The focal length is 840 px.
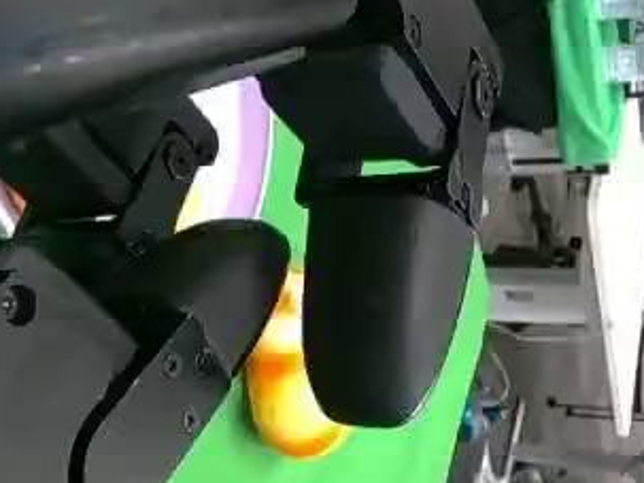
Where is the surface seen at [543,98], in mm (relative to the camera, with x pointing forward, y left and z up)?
(1042, -278, 180)

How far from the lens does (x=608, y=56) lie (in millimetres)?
1022

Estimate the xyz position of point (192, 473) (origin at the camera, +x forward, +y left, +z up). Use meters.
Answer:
(0.411, 0.063, -0.113)

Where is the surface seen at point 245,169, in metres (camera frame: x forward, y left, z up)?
(0.428, 0.038, 0.036)

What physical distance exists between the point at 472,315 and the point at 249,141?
0.442 m

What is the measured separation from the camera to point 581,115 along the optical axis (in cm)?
102.5

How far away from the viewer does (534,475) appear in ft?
11.358

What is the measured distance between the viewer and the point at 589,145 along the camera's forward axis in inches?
41.54

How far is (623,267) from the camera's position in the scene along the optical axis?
4.462 feet

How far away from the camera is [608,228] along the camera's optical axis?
1212mm

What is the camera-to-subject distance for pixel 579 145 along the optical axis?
3.476 feet

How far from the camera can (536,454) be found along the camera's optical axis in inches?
139.26

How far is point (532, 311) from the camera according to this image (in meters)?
1.494
